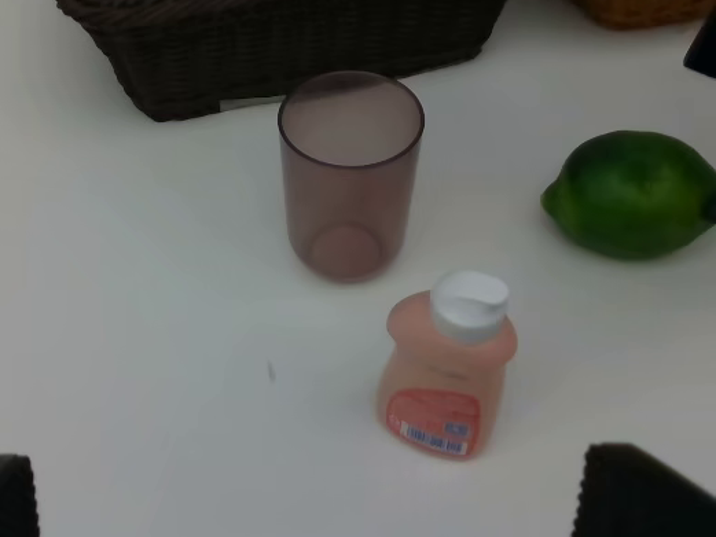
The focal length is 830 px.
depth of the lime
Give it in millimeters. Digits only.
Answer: 421
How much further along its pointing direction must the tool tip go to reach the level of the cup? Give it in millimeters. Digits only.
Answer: 258
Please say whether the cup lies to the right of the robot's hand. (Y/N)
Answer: Y.
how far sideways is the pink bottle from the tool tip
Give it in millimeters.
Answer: right 62
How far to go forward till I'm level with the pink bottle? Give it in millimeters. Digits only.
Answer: 184
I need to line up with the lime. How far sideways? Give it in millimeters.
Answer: right 174
